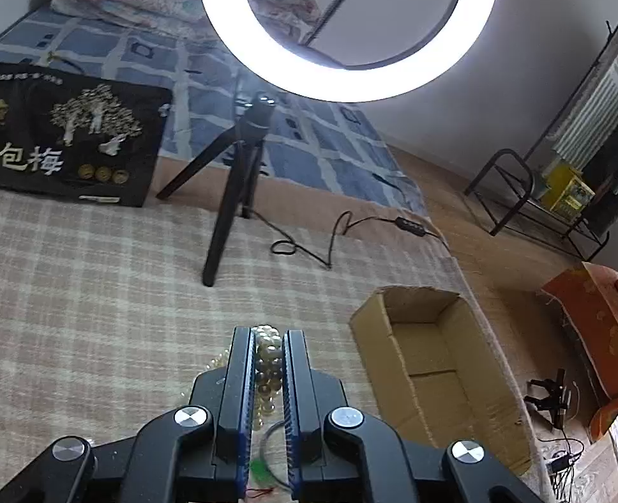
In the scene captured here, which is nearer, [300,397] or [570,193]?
[300,397]

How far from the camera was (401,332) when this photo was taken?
49.9cm

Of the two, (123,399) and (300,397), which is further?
(123,399)

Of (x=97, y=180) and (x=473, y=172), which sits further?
(x=473, y=172)

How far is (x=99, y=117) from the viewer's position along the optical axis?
0.341 m

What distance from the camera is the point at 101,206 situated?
1.315 feet

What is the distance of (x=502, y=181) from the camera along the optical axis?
2.234 metres

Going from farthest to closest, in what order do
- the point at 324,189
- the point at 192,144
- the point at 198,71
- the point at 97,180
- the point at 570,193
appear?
1. the point at 570,193
2. the point at 198,71
3. the point at 324,189
4. the point at 192,144
5. the point at 97,180

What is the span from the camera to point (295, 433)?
78mm

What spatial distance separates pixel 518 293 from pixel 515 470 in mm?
1409

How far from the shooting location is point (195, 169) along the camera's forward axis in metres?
0.429

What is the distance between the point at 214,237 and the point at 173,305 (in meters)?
0.084

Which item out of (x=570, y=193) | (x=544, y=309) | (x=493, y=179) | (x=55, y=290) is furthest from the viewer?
(x=493, y=179)

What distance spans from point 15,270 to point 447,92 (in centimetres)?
196.6

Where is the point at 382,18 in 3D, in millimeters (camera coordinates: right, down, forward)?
(337, -978, 1443)

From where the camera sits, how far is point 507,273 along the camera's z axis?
1.662 m

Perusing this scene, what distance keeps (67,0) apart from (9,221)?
2.538ft

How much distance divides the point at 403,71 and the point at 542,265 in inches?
84.38

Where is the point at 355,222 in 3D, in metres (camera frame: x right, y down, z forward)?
(0.076, -0.047, 0.636)

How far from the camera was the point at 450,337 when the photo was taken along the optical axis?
20.52 inches

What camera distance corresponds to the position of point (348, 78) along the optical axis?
33.6 centimetres

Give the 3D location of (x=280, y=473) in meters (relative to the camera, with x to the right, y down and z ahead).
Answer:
(-0.020, 0.194, 0.305)

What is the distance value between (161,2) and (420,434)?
1057 millimetres
